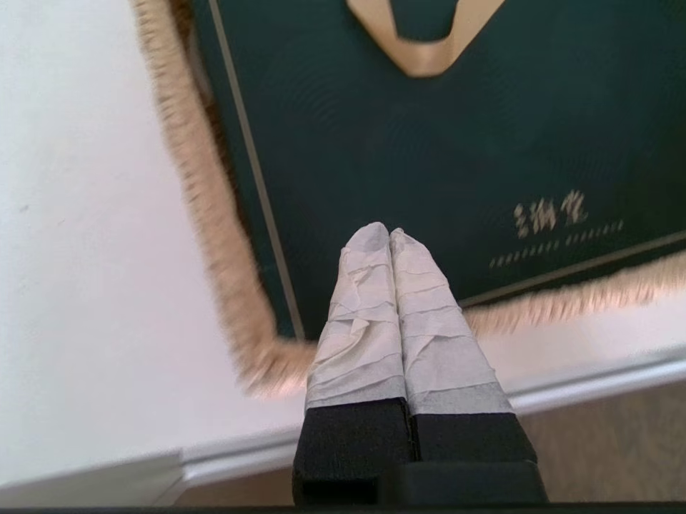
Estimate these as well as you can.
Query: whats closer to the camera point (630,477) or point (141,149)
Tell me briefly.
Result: Of point (630,477) and point (141,149), the lower depth value goes to point (141,149).
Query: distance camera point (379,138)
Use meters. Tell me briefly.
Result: Looking through the camera, point (379,138) is about 0.254 metres away.
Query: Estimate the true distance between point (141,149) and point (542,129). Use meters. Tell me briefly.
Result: Straight-line distance, point (141,149) to point (542,129): 0.232 metres.
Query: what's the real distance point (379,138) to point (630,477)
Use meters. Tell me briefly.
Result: Straight-line distance, point (379,138) to point (630,477): 0.865 metres.
